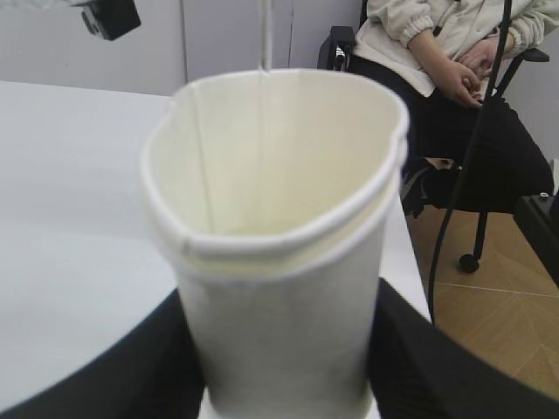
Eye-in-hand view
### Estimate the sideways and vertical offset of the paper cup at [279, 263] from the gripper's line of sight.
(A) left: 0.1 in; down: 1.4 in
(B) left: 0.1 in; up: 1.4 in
(B)

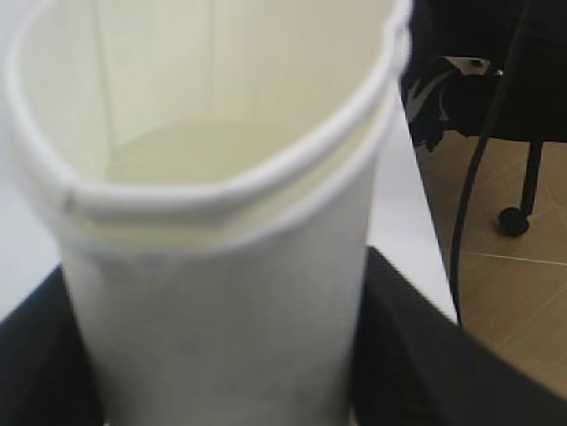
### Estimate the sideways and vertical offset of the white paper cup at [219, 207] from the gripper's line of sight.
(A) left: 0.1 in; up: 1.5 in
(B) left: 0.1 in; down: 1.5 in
(A)

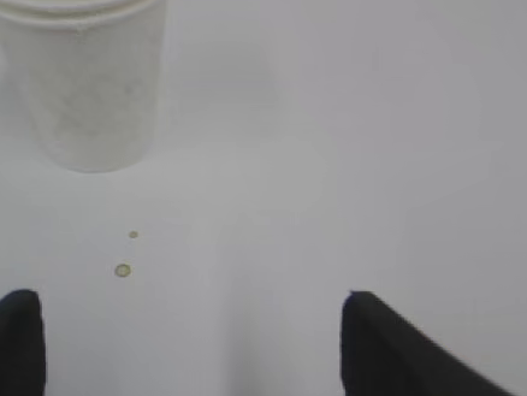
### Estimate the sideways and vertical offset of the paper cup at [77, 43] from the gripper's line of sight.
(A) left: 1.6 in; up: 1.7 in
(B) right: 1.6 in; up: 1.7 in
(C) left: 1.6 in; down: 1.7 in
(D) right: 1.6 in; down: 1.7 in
(A)

